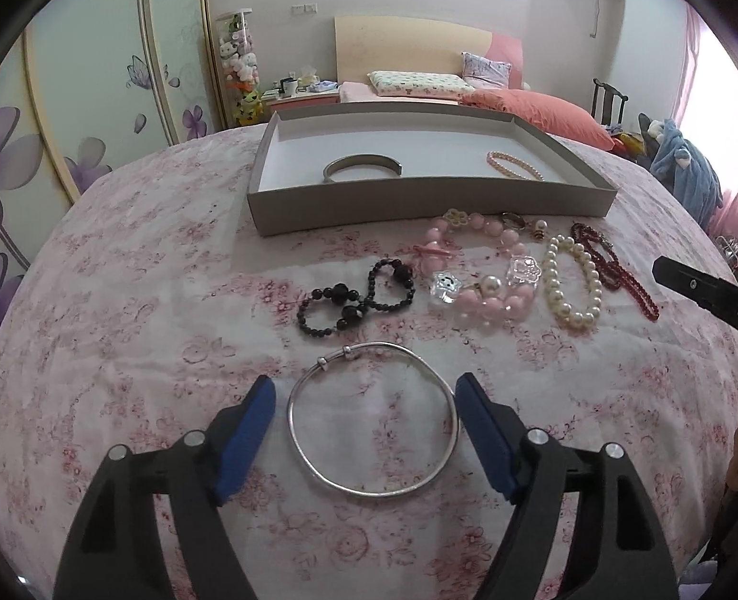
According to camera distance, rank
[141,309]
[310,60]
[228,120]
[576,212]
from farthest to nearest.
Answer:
[228,120] → [310,60] → [576,212] → [141,309]

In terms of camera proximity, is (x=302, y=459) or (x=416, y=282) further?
(x=416, y=282)

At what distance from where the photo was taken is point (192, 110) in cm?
121.7

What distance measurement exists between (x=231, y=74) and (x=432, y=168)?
6.630 feet

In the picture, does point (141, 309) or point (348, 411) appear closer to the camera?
point (348, 411)

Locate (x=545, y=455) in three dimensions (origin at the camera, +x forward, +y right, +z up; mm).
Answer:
(61, 48, -42)

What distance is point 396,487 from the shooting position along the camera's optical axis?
9.7 centimetres

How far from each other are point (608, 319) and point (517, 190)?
0.366 ft

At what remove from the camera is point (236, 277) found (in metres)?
0.16

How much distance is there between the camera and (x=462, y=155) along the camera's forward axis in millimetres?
269

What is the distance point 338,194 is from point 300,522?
0.17m

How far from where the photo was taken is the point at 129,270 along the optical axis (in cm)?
16.9

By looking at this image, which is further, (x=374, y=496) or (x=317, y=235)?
(x=317, y=235)

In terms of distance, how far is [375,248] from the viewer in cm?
17.7

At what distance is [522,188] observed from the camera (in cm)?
18.3

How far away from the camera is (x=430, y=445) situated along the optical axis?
0.11 m

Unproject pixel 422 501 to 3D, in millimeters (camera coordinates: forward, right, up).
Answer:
(93, 21, -78)

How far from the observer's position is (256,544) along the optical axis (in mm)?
78

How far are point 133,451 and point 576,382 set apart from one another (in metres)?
0.23

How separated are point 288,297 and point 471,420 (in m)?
0.11

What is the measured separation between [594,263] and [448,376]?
0.16 metres

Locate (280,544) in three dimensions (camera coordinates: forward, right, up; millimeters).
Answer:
(80, -34, -94)

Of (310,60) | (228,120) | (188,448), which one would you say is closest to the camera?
(188,448)
